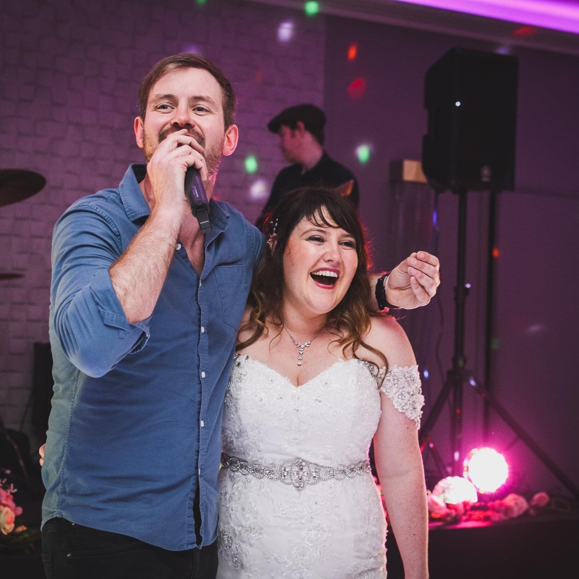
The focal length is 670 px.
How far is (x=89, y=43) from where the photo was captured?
4305mm

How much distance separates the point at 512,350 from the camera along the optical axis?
4918 mm

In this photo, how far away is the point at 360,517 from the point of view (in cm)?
168

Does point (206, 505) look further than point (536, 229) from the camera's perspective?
No

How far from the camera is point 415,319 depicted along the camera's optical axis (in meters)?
4.66

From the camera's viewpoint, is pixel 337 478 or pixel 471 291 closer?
pixel 337 478

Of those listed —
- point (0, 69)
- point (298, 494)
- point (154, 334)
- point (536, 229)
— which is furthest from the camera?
point (536, 229)

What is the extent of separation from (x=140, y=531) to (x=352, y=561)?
1.92 ft

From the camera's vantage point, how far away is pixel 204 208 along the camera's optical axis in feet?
4.03

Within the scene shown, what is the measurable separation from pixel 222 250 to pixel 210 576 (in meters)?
0.75

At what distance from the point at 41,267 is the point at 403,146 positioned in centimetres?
262

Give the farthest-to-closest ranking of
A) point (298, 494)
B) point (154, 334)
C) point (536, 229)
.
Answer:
point (536, 229), point (298, 494), point (154, 334)

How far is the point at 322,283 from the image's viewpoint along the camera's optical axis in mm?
1763

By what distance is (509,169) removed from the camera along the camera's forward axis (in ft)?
11.5

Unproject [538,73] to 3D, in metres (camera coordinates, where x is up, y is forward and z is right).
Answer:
(1.65, 5.11, 1.90)

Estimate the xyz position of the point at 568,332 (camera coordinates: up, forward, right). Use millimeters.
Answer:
(-321, 5055, 2103)

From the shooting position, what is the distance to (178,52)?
14.7 feet

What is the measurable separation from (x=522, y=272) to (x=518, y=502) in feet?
7.26

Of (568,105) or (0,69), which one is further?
(568,105)

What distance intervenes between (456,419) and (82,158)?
2837 mm

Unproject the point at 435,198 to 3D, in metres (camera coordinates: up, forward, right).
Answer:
(0.60, 4.41, 0.96)

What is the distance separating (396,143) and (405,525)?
3524 millimetres

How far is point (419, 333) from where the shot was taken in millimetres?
4680
